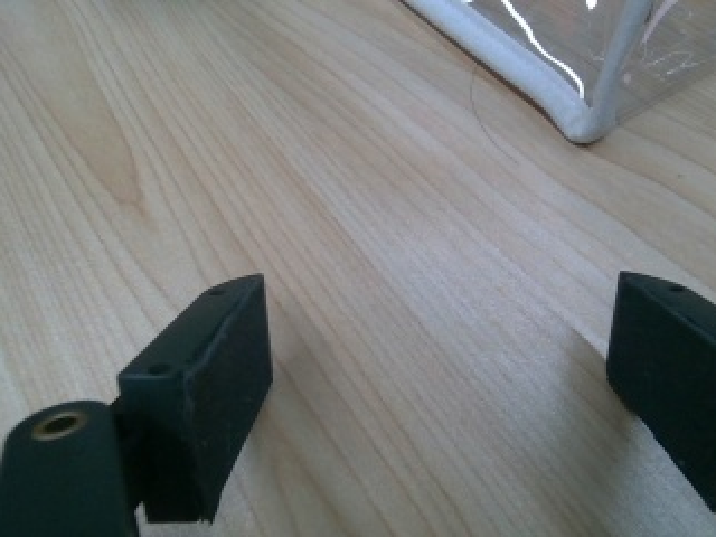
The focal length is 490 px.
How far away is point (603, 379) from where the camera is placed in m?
0.099

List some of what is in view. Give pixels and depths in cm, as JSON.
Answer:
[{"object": "bag", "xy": [585, 119], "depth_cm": 12.7}]

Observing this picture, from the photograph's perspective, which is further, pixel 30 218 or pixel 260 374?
pixel 30 218

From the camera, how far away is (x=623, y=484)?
8.9 centimetres

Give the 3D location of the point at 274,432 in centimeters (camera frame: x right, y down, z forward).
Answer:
(-1.7, 3.3, 9.9)

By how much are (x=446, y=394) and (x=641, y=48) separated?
5.17 inches

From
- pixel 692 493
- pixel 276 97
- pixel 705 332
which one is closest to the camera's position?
pixel 705 332

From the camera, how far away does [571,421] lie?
95mm

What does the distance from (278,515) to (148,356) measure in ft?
0.151

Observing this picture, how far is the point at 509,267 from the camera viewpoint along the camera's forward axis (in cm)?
11.4

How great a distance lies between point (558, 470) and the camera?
0.091 metres

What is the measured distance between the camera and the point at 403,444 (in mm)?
96

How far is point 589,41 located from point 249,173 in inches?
4.59

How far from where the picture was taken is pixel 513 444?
0.094 meters

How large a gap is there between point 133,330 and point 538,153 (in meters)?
0.111

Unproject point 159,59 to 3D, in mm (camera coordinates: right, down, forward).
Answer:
(-63, -67, 161)

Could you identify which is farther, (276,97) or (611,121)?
(276,97)

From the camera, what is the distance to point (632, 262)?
0.112 meters
